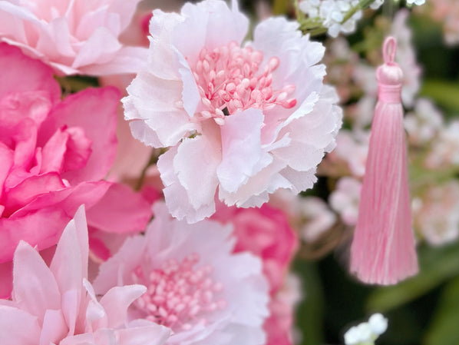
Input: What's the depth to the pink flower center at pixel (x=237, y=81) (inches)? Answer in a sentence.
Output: The camera is separated from the pink flower center at pixel (x=237, y=81) by 12.8 inches.
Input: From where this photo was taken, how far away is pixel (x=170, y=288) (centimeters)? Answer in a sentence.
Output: Pixel (x=170, y=288) is at a depth of 35.2 centimeters.
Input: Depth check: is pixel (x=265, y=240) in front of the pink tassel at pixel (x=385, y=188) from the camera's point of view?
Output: no
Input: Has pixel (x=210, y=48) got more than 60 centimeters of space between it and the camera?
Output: no
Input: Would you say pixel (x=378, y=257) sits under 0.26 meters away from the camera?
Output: no
